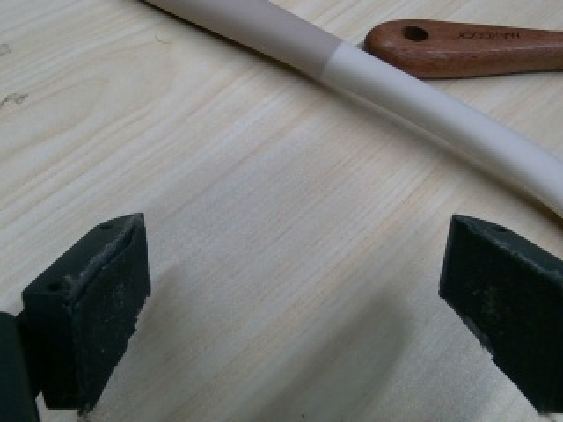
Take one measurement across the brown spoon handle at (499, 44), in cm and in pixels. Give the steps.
Physical span: about 1.7 cm
Edge pixels: (499, 27), (499, 72)
Span in pixels = 72 - 27 = 45 px
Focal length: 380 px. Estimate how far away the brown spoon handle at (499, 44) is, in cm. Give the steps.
Depth = focal length * physical span / span in pixels = 380 * 1.7 / 45 = 14.4 cm
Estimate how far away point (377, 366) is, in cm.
10.3
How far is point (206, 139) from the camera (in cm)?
13.3
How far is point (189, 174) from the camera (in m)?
0.126
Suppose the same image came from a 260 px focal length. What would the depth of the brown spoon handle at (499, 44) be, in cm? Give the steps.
Depth = focal length * physical span / span in pixels = 260 * 1.7 / 45 = 9.8 cm
